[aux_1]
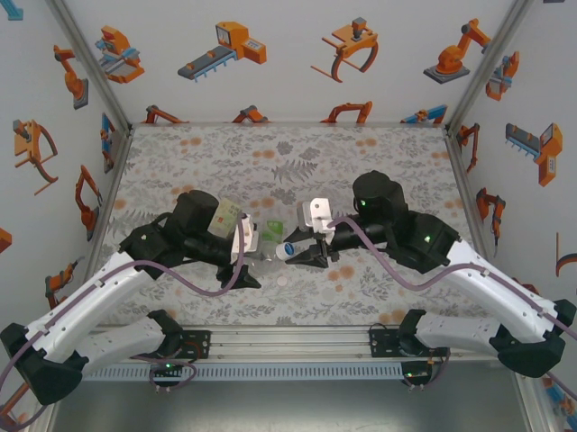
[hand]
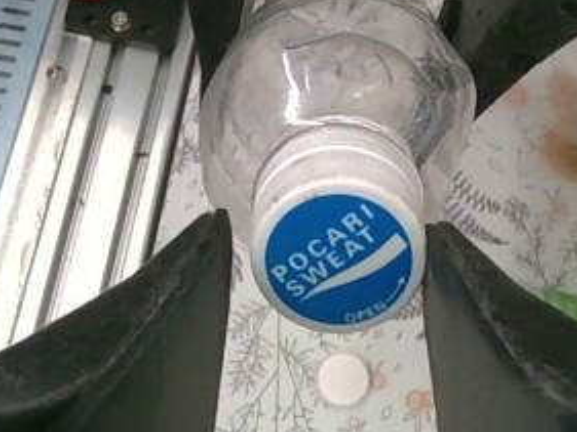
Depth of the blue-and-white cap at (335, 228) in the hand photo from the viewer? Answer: 5.2 inches
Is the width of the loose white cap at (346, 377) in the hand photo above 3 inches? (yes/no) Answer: no
